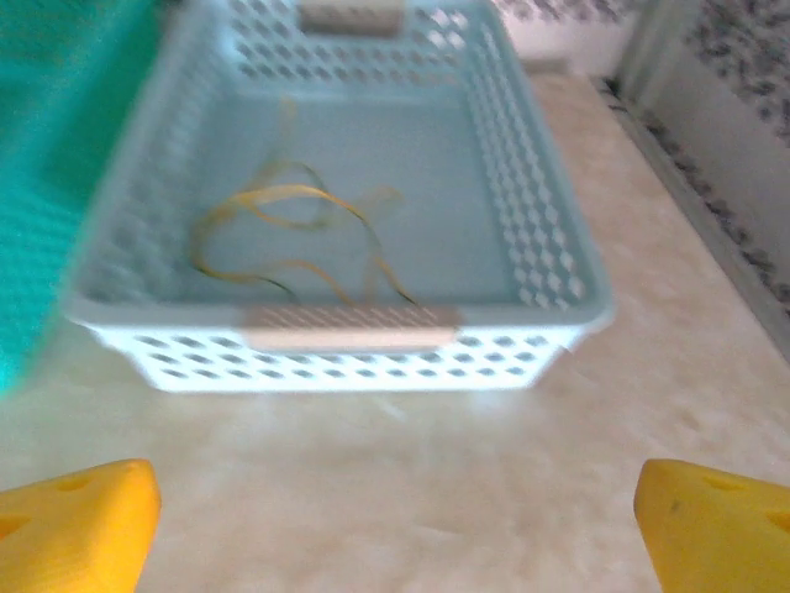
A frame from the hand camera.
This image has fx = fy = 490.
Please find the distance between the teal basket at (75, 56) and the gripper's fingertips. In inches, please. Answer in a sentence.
Measured at the fingertips, my distance to the teal basket at (75, 56) is 9.8 inches.

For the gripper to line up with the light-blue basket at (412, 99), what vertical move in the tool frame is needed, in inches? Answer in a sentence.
On the wrist cam picture, the light-blue basket at (412, 99) is away from where the fingers aim, vertically, by 1.9 inches up.

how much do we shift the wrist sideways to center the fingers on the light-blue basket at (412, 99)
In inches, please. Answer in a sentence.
To line the gripper up with the light-blue basket at (412, 99), it needs to move 0.6 inches to the right.

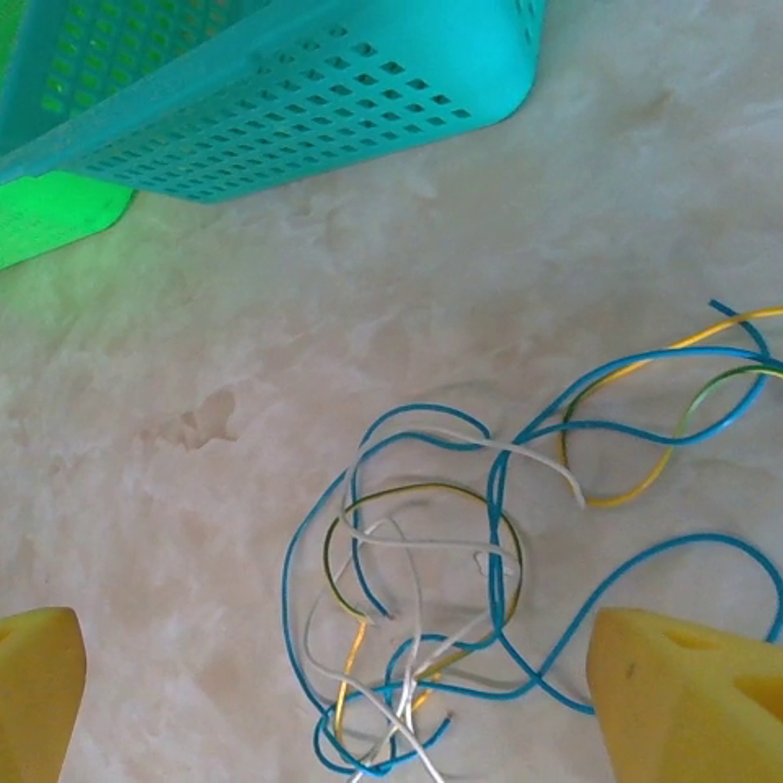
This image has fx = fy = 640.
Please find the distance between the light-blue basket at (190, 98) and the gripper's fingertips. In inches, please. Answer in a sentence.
Measured at the fingertips, my distance to the light-blue basket at (190, 98) is 6.4 inches.

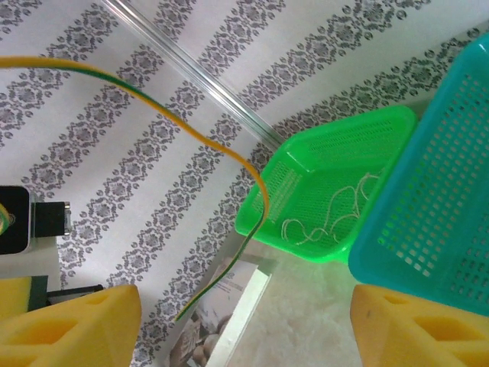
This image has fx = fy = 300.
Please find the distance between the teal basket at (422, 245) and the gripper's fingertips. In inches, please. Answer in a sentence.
Measured at the fingertips, my distance to the teal basket at (422, 245) is 12.7 inches.

